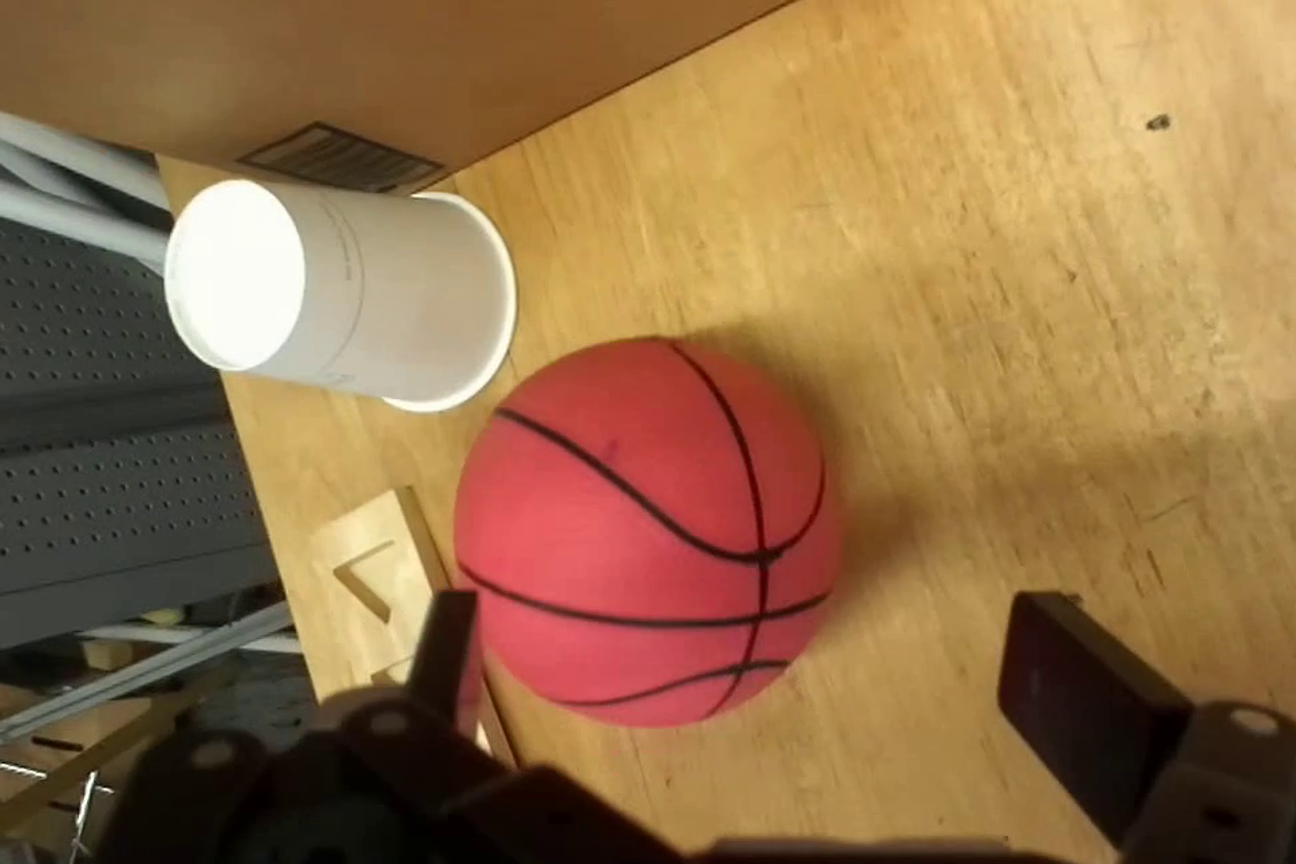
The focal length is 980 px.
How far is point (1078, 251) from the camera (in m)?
0.299
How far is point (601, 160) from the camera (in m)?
0.367
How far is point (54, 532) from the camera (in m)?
1.015
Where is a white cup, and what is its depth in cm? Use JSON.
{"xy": [338, 290], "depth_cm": 31.0}
